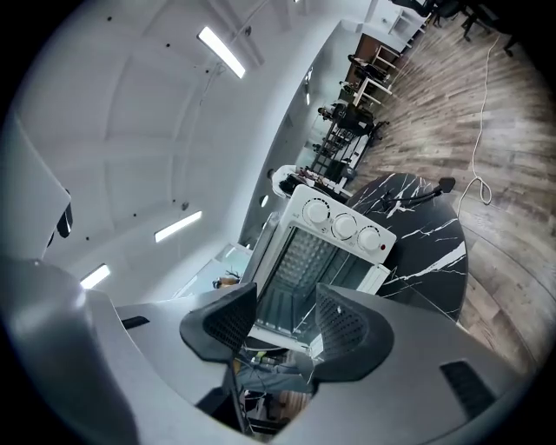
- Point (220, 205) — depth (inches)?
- 149 inches.
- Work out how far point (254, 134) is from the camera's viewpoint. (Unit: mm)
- 2859 millimeters.
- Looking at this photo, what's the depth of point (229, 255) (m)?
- 3.63 meters.
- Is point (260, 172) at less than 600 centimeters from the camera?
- Yep.
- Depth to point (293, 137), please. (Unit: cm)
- 357 centimeters.
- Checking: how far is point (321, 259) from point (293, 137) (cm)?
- 409 centimeters.
